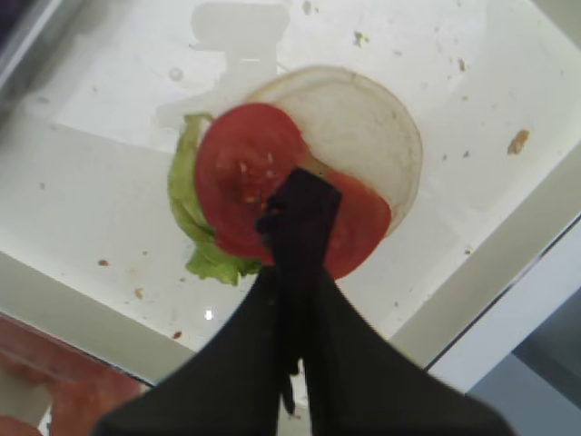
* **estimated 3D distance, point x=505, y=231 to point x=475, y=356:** 3.3in
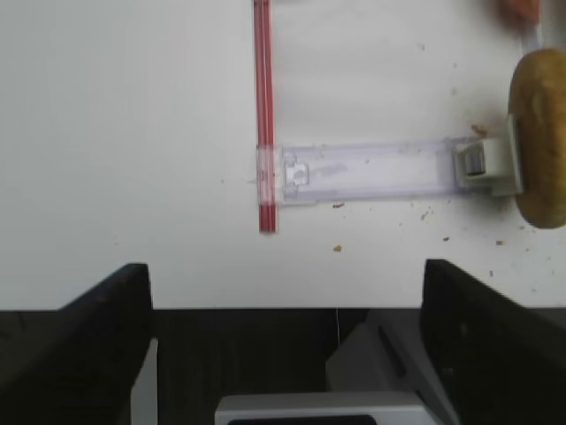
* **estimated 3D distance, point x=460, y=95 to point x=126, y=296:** 9.3in
